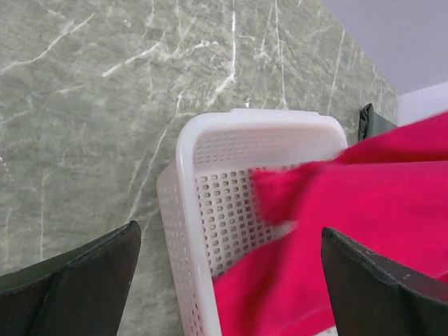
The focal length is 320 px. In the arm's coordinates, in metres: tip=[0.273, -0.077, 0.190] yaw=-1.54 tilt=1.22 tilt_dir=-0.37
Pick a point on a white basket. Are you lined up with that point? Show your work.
White basket: at (213, 224)
Spot straight below the gripper: (87, 237)
Offset right in the image ≈ 0.142 m
Offset up in the image ≈ 0.019 m
Image right, in the arm's axes = (cos(yaw), sin(yaw)) = (cos(-1.54), sin(-1.54)) = (0.031, -1.000)
Image up, in the arm's axes = (-sin(yaw), cos(yaw)) = (1.000, 0.031)
Move = offset right × image right + offset up × image up = 0.142 × (0.031, -1.000) + 0.019 × (1.000, 0.031) = (0.023, -0.141) m
Goal = tip + move = (0.273, -0.077) + (0.023, -0.141) = (0.296, -0.218) m
Length of the move = √(0.023² + (-0.141)²) = 0.143 m
Lined up (within 0.02 m)? 0.143 ≥ 0.02, so no
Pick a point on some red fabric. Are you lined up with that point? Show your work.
Red fabric: at (413, 192)
Spot straight below the gripper: (87, 237)
Offset right in the image ≈ 0.189 m
Offset up in the image ≈ 0.040 m
Image right, in the arm's axes = (cos(yaw), sin(yaw)) = (cos(-1.54), sin(-1.54)) = (0.031, -1.000)
Image up, in the arm's axes = (-sin(yaw), cos(yaw)) = (1.000, 0.031)
Move = offset right × image right + offset up × image up = 0.189 × (0.031, -1.000) + 0.040 × (1.000, 0.031) = (0.046, -0.188) m
Goal = tip + move = (0.273, -0.077) + (0.046, -0.188) = (0.319, -0.265) m
Length of the move = √(0.046² + (-0.188)²) = 0.194 m
Lined up (within 0.02 m)? 0.194 ≥ 0.02, so no
